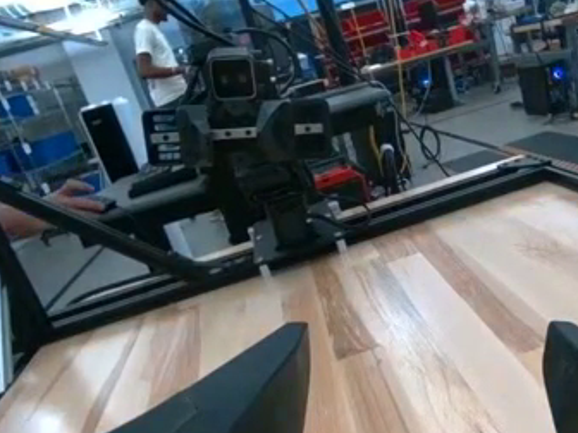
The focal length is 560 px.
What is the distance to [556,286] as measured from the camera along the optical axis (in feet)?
1.605

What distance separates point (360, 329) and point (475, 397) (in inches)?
6.94

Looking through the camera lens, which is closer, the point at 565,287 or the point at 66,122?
the point at 565,287

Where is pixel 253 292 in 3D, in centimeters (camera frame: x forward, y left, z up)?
(73.7, 4.3, -10.1)

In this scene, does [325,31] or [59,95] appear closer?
[325,31]

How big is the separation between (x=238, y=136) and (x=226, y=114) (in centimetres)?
2.9

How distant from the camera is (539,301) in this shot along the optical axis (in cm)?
47.3

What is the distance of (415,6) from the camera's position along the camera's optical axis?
448.6 centimetres

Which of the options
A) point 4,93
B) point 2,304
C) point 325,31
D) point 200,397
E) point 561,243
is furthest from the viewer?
point 4,93

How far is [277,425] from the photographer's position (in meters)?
0.082

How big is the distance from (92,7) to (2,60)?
2.609ft

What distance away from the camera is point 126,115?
6.864ft

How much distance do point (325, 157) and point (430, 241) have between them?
198 mm

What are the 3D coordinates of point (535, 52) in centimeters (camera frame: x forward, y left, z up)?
(438.7, -203.0, 135.3)

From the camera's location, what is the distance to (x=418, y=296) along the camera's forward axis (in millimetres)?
566

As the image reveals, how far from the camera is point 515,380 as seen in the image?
1.248ft

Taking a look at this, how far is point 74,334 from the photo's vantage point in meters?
0.800

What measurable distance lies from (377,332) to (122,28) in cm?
478.3

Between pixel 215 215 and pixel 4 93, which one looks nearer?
pixel 215 215

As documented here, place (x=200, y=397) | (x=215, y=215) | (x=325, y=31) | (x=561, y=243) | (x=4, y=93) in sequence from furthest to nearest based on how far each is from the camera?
(x=4, y=93), (x=325, y=31), (x=215, y=215), (x=561, y=243), (x=200, y=397)

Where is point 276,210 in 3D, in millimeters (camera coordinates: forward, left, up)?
(760, 14, 7)

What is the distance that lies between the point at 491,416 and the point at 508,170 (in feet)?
1.841

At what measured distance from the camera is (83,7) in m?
4.701
